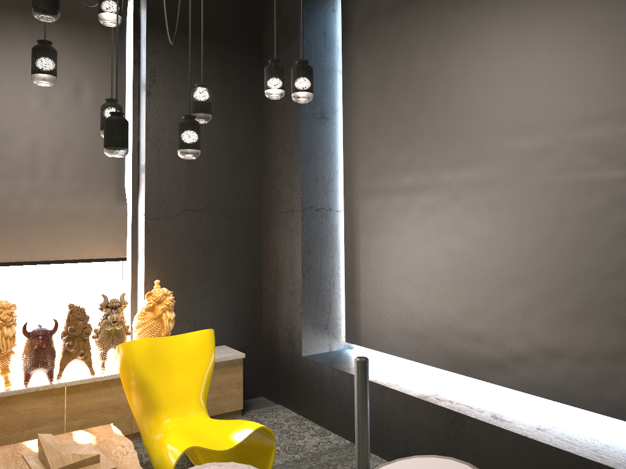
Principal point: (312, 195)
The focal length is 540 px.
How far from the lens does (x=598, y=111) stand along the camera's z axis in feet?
9.59

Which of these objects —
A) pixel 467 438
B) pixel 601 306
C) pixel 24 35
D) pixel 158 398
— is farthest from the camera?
pixel 24 35

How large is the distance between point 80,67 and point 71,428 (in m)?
2.79

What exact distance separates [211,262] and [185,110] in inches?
53.7

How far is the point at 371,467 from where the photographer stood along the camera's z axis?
3525 millimetres

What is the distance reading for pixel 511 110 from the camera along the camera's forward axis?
338 cm

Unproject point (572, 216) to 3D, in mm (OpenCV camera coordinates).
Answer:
(1455, 119, 3032)

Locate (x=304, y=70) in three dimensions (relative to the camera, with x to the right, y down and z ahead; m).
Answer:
(-0.05, -0.69, 2.96)

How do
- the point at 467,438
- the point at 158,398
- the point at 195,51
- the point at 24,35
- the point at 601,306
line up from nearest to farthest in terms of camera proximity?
the point at 601,306 < the point at 467,438 < the point at 158,398 < the point at 24,35 < the point at 195,51

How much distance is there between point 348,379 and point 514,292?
1397mm

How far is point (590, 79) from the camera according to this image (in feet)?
9.72

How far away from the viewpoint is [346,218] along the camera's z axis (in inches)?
186

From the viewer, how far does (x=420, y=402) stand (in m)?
3.37

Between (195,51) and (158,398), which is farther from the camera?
(195,51)

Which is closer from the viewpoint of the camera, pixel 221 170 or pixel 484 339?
pixel 484 339

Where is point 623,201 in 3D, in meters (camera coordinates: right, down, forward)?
(1.61, 0.03, 2.80)

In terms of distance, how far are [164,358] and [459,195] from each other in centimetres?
223

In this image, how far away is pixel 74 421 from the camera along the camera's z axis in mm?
3762

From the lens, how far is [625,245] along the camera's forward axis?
279 cm

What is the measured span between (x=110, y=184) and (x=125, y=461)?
2.34 metres

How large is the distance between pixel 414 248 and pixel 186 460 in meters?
2.17

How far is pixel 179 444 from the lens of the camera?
2888 mm
